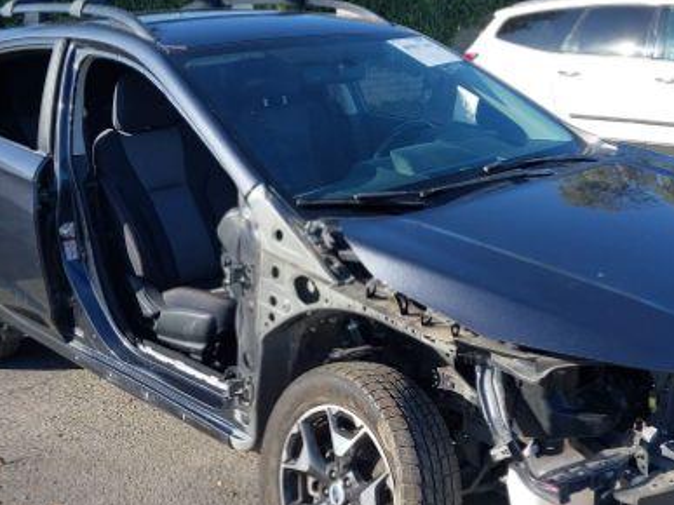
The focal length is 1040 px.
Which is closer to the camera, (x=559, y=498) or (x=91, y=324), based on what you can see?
(x=559, y=498)

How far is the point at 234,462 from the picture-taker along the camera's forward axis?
4.27 m

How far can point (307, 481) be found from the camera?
329 centimetres

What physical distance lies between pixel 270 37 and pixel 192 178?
74 centimetres

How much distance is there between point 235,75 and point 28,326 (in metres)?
1.57

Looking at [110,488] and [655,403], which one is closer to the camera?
[655,403]

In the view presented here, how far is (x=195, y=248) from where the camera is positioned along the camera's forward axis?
451cm

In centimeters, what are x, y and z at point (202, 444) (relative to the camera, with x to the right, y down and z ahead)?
(-57, 82, 446)

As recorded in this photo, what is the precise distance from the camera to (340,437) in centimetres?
311

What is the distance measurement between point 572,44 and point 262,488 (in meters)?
7.13

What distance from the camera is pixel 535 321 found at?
9.13 feet

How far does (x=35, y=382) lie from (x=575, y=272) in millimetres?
3171

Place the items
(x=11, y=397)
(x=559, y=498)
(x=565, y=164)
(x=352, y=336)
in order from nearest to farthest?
(x=559, y=498) → (x=352, y=336) → (x=565, y=164) → (x=11, y=397)

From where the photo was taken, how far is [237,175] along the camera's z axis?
353 centimetres

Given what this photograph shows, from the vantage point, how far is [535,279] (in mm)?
2971

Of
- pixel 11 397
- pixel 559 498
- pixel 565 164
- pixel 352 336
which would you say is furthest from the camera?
pixel 11 397

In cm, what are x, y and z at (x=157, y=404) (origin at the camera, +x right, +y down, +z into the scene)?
(-66, 56, 390)

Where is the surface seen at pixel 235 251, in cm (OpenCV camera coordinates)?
(-35, 0, 361)

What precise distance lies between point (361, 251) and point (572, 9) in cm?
723

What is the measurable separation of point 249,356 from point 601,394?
118 cm

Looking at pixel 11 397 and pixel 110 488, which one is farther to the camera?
pixel 11 397

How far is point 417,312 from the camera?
2966 millimetres

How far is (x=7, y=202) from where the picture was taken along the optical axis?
4515 mm
